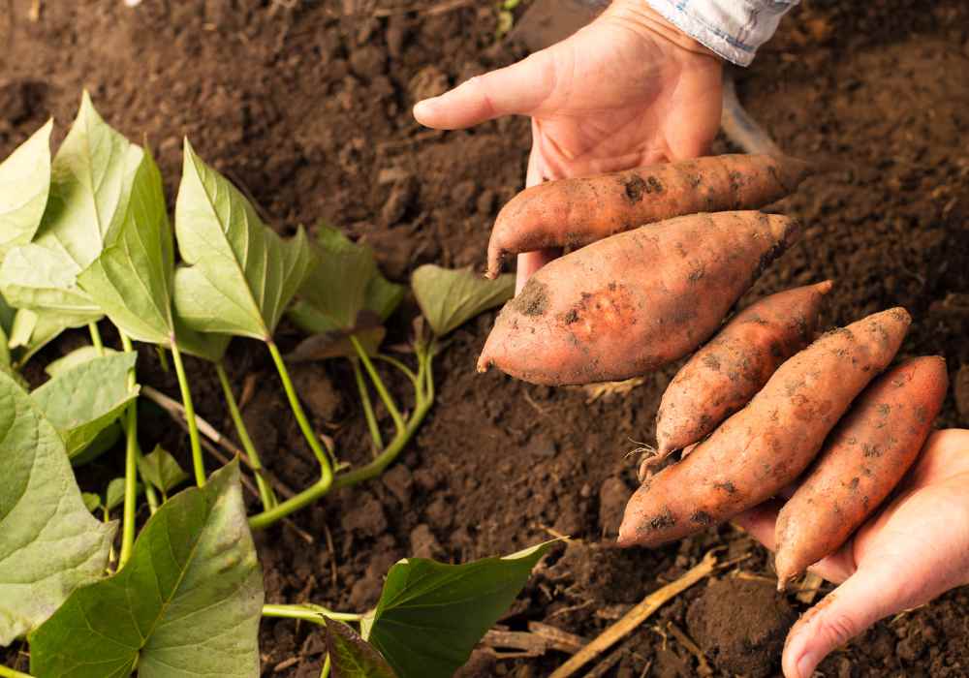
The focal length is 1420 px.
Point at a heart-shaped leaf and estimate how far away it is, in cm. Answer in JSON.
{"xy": [231, 259], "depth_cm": 73.8}
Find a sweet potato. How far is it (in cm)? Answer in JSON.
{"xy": [632, 299], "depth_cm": 67.1}
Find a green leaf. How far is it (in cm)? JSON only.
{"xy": [138, 263], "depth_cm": 72.3}
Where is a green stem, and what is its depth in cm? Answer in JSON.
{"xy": [130, 470], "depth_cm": 72.1}
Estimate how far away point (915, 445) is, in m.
0.645
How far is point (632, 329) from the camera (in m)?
0.671
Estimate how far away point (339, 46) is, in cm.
93.3
